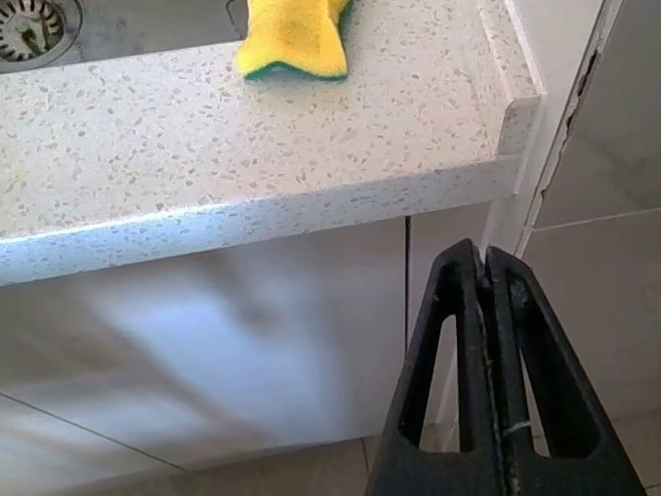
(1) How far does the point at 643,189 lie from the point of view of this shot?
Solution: 0.306 meters
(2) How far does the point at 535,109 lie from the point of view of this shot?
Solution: 0.263 meters
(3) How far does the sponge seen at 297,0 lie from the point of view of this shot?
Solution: 0.323 meters
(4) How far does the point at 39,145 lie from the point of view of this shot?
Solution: 0.325 meters
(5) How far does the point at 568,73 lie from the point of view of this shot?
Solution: 0.229 meters
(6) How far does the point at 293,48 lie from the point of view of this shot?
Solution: 0.315 meters
